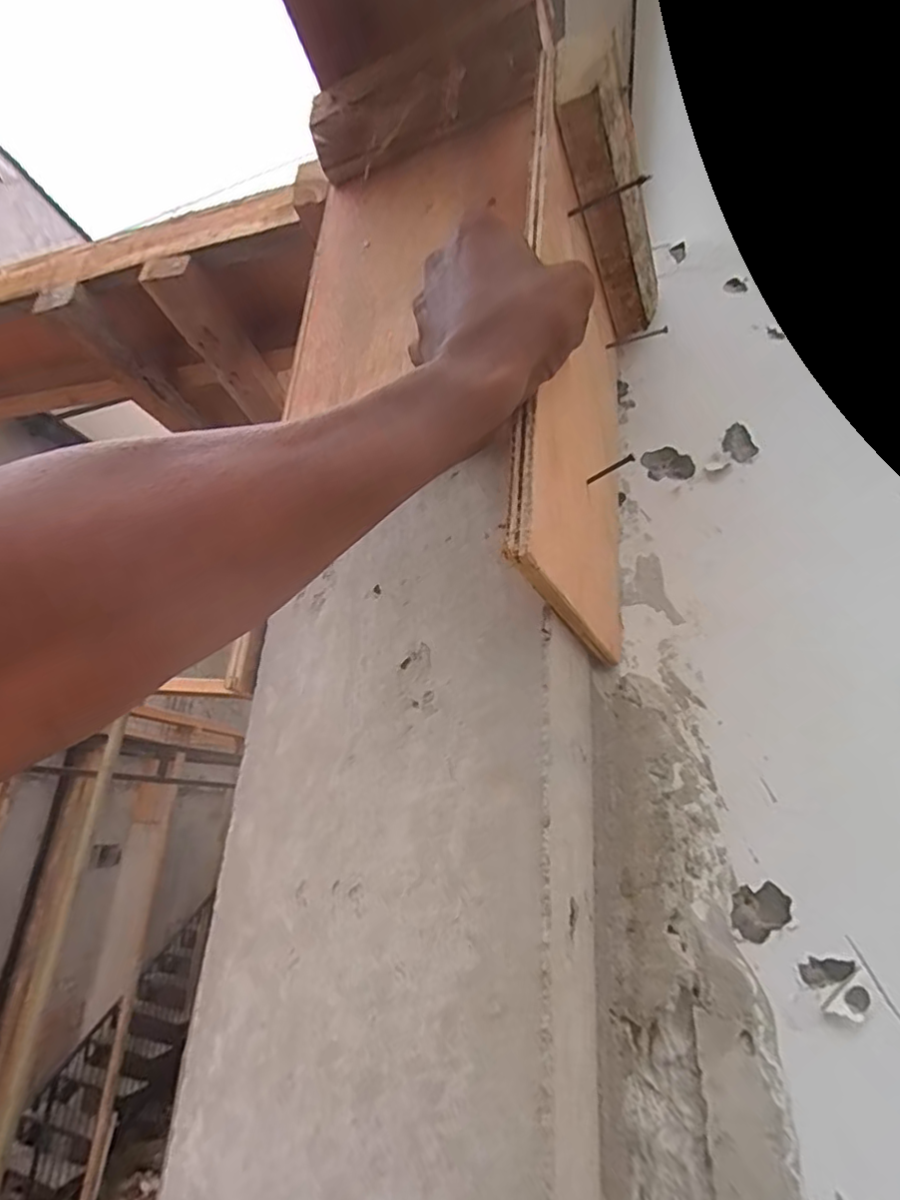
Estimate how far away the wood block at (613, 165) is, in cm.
40.1
